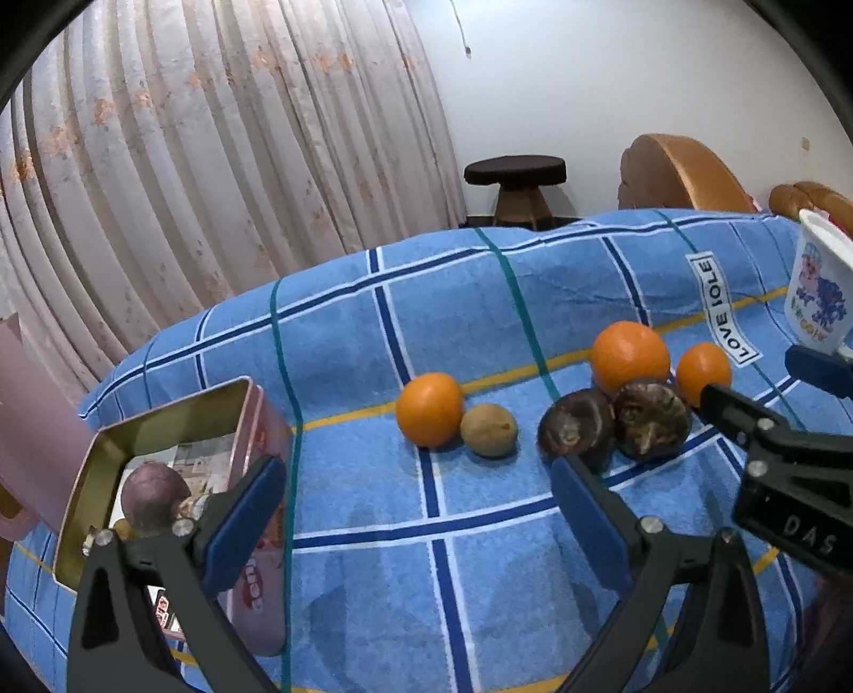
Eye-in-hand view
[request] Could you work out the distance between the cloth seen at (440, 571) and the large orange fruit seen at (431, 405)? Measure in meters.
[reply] They're about 0.077 meters apart.
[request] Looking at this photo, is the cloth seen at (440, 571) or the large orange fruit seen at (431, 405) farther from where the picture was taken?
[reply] Probably the large orange fruit.
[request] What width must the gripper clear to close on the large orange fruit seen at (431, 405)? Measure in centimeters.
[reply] Looks like 3.3 centimeters.
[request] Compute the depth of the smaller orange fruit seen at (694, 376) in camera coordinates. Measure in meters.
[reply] That's 0.125 meters.
